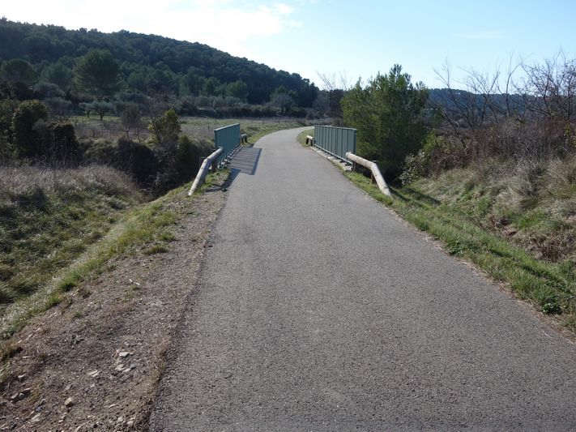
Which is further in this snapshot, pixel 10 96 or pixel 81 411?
pixel 10 96

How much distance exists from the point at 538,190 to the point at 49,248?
11.1 metres

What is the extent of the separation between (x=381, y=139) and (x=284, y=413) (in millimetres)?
20328

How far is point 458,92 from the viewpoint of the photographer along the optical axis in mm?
22671

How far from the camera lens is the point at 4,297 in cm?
830

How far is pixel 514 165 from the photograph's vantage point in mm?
13244

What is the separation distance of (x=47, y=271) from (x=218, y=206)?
3.81 metres

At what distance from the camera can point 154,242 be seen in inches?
330

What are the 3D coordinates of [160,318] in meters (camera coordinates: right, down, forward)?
(-1.36, 1.10, 5.20)

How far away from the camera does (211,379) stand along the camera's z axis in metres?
3.93

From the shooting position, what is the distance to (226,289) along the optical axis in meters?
5.91

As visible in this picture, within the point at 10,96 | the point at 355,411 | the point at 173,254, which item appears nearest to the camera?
the point at 355,411

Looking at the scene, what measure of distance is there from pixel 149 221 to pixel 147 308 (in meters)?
5.18

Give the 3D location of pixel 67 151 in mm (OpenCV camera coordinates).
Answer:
(-12580, -3699, 27638)

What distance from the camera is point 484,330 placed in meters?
4.91

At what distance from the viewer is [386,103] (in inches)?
884

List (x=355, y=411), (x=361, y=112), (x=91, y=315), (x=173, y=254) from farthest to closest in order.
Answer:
(x=361, y=112)
(x=173, y=254)
(x=91, y=315)
(x=355, y=411)

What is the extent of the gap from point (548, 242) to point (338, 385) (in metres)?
6.98

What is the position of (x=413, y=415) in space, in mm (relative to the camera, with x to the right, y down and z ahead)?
(899, 1428, 3518)

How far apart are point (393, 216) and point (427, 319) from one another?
17.9 ft

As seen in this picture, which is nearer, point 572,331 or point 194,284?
point 572,331

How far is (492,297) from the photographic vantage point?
580 cm

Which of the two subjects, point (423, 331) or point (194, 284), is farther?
point (194, 284)
